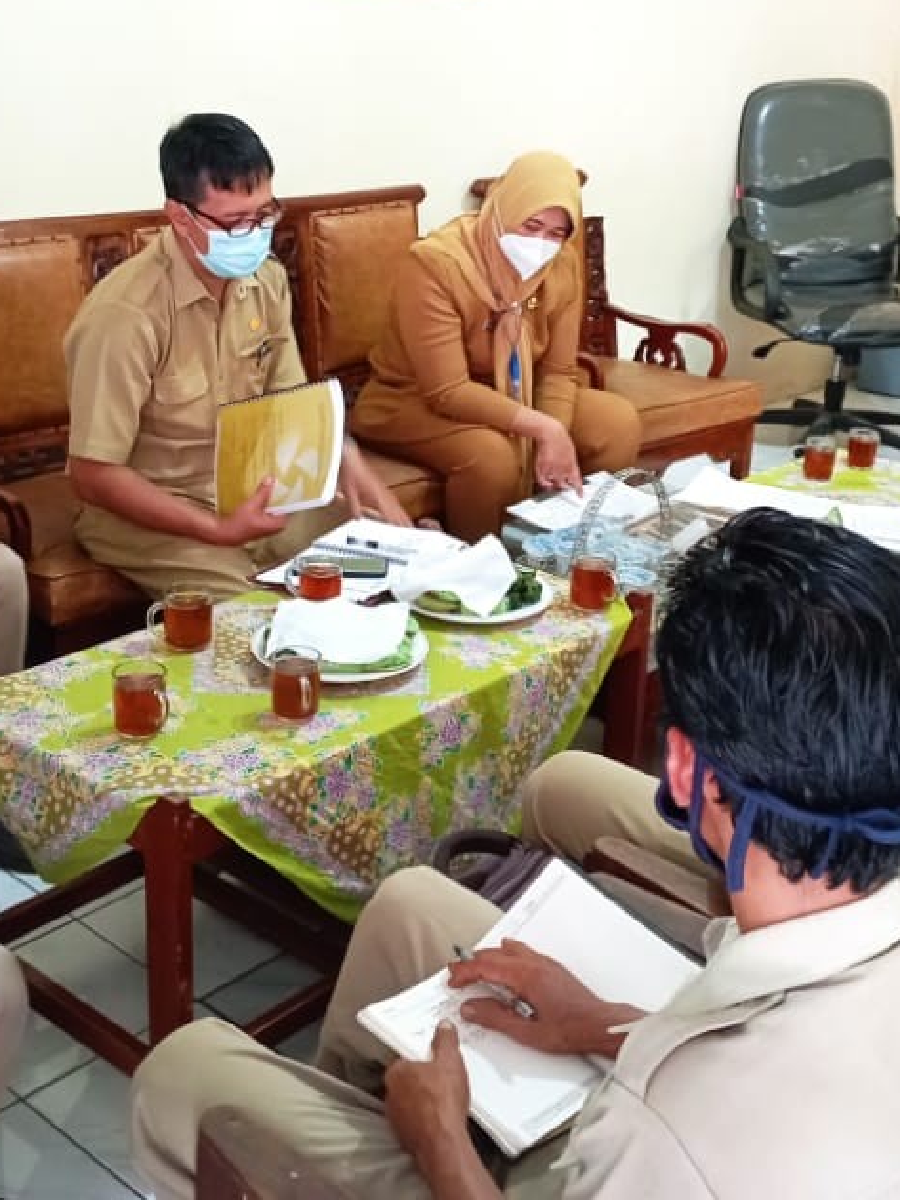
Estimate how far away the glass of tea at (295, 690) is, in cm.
186.7
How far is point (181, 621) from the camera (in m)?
2.041
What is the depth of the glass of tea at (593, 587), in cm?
229.9
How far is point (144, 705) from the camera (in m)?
1.819
